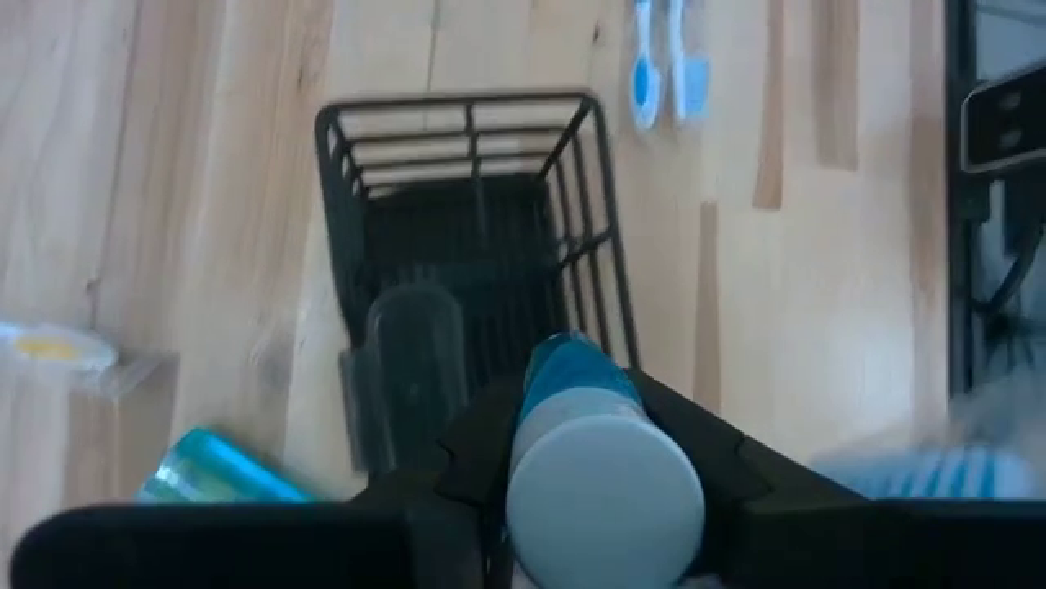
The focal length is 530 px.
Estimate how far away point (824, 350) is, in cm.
25.9
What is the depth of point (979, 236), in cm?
27.8
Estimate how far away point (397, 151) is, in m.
0.233
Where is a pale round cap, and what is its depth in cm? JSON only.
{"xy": [597, 475], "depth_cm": 6.1}
